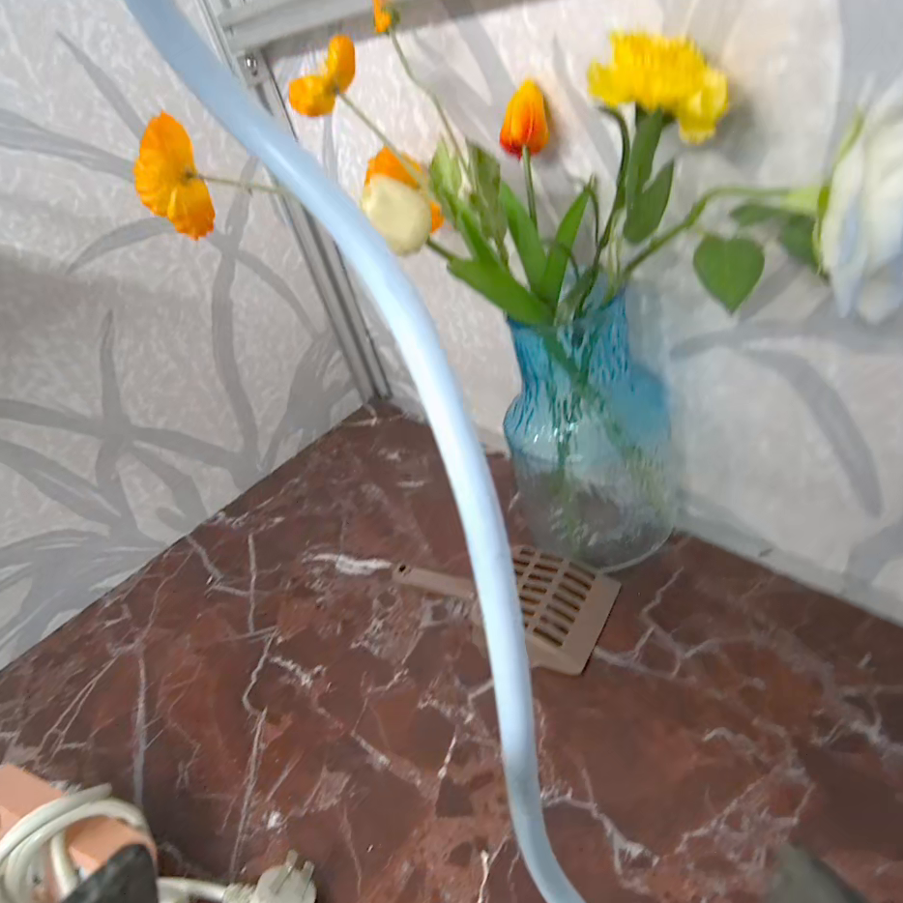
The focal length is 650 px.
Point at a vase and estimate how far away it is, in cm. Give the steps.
Location: (591, 417)
Edges: (569, 324), (615, 568)
Size in pixels = √((615 - 569)² + (568 - 324)²) = 248 px
Real size ≈ 18.7 cm
Depth = focal length × real size / size in pixels = 650 × 18.7 / 248 = 49.0 cm
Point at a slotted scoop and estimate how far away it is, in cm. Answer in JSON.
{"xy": [566, 595], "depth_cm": 49.2}
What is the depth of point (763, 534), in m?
0.52
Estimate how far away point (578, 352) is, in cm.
43.6
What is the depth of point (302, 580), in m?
0.62
